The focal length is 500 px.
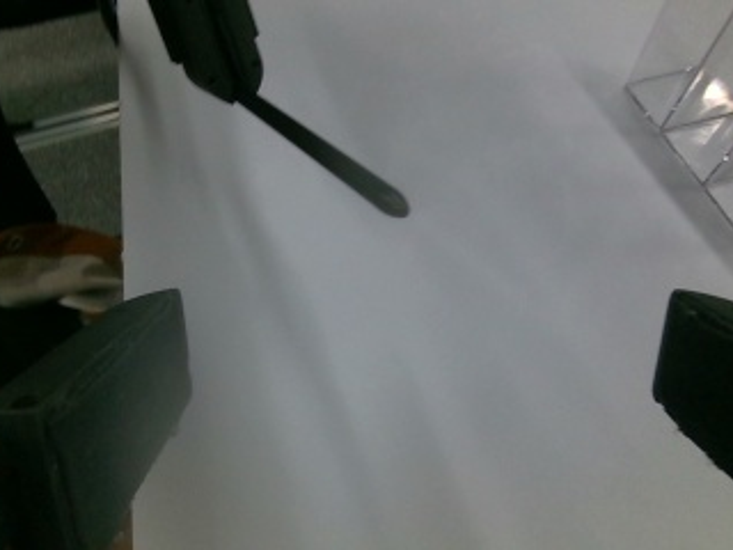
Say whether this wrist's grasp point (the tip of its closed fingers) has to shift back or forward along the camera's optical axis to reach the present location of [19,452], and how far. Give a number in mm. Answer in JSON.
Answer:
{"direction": "back", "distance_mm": 57}

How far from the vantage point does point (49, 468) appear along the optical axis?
0.056m

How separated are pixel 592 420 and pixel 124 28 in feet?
1.269

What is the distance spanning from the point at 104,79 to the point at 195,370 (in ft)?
4.616

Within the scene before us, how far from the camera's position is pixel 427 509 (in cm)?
19.3

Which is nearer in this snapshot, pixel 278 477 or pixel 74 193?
pixel 278 477

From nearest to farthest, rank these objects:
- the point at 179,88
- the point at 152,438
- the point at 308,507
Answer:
1. the point at 152,438
2. the point at 308,507
3. the point at 179,88

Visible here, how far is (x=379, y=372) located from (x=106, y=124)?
1.303 meters

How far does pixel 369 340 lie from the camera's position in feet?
0.752

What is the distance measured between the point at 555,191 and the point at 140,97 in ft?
0.855

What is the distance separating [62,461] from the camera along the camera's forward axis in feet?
0.190

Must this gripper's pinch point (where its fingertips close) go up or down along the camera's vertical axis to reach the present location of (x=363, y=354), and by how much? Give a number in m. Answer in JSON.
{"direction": "down", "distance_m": 0.030}

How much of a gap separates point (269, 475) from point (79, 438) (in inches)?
6.13

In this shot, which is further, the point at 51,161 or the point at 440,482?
the point at 51,161

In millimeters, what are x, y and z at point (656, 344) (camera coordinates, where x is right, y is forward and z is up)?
(130, 219, -31)

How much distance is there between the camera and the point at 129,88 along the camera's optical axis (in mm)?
324

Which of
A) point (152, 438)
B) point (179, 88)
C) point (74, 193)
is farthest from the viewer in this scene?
point (74, 193)

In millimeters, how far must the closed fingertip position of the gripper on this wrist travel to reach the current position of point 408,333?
120

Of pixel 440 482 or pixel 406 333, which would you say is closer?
pixel 440 482

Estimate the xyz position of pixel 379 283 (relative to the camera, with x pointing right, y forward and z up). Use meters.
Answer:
(0.006, 0.243, -0.004)

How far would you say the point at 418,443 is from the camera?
0.206 m

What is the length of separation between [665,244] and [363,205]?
15.4 centimetres

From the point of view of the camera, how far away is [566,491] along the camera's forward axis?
0.193m

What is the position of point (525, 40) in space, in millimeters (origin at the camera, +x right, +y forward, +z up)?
(105, 325, 155)

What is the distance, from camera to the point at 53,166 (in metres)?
1.211

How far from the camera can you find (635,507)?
7.41 inches

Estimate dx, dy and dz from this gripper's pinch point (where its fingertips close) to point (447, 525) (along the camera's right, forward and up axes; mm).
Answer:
(20, 78, -90)
